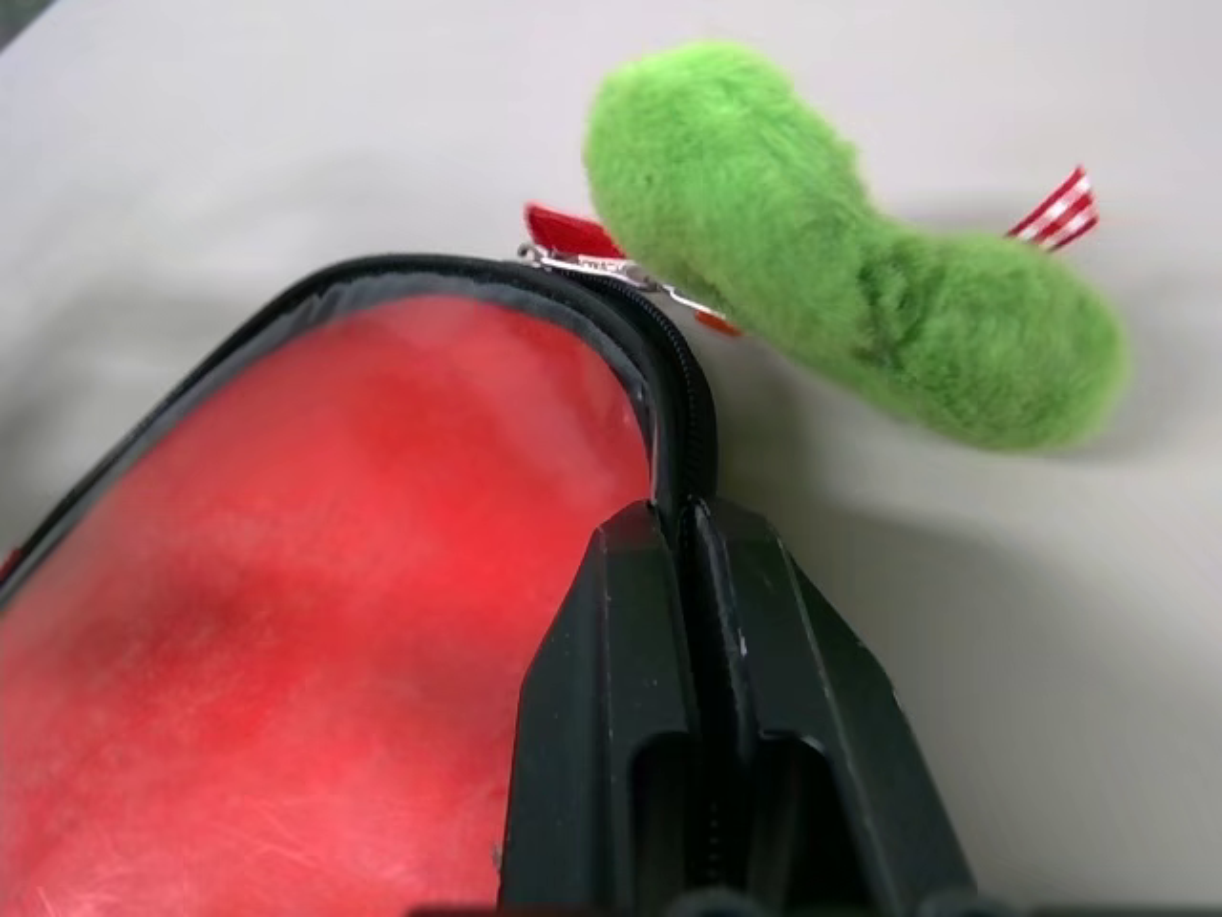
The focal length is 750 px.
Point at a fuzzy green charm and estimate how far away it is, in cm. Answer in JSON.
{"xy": [841, 258], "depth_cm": 8.8}
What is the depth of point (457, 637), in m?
0.103
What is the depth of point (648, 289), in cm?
12.7
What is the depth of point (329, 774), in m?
0.101
